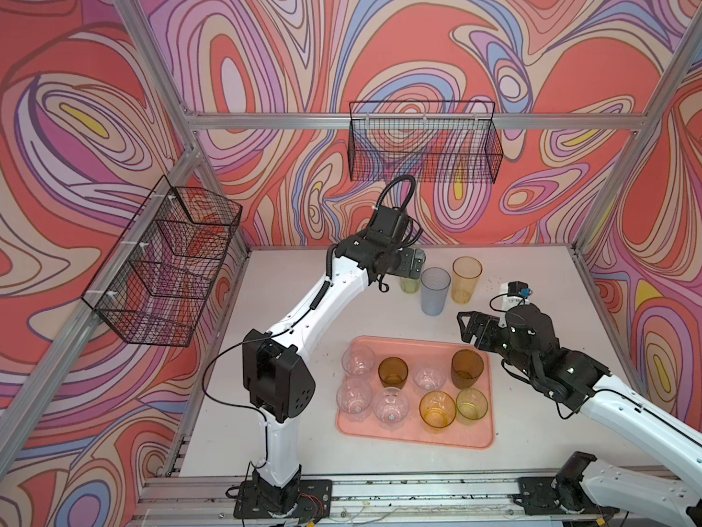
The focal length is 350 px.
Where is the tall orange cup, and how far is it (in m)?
(466, 270), 0.989 m
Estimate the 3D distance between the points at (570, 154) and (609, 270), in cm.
38.1
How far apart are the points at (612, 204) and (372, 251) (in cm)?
89.1
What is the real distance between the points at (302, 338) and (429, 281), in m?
0.582
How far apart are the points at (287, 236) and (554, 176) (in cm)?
89.0
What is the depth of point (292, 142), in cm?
98.0
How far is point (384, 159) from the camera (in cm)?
102.5
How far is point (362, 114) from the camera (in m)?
0.916
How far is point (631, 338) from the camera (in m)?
1.011
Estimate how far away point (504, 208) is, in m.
1.168
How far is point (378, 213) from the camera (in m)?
0.654
